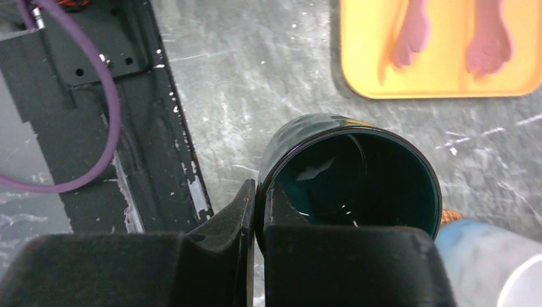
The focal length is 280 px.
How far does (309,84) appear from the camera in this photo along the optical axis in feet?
0.862

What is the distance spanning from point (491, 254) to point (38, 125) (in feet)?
1.274

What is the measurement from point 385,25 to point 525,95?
178 millimetres

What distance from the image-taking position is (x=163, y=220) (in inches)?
10.03

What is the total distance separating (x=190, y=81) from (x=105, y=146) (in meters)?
0.093

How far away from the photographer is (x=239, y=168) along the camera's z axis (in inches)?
10.31

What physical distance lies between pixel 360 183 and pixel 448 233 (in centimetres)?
14.3

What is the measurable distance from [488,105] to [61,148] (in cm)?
41.5

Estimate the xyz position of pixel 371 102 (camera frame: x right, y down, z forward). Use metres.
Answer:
(0.094, -0.049, 0.273)

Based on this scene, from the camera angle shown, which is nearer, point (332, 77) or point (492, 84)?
point (332, 77)

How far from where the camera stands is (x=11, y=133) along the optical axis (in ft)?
0.750

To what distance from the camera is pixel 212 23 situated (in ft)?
0.807

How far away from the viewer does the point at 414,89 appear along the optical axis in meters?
0.274

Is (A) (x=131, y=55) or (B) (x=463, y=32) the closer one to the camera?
(A) (x=131, y=55)

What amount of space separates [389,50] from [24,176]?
348 mm

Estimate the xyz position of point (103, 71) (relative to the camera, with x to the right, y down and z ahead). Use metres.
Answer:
(-0.142, -0.066, 0.225)

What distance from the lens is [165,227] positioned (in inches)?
10.05

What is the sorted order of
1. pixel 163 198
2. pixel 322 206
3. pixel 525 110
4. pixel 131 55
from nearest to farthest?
pixel 322 206 → pixel 131 55 → pixel 163 198 → pixel 525 110

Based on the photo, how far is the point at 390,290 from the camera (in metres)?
0.033

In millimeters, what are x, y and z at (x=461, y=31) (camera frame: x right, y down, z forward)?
(186, -121, 276)

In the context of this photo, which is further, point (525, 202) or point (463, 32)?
point (525, 202)

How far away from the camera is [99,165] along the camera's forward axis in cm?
23.4

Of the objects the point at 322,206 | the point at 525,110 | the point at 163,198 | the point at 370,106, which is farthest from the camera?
the point at 525,110
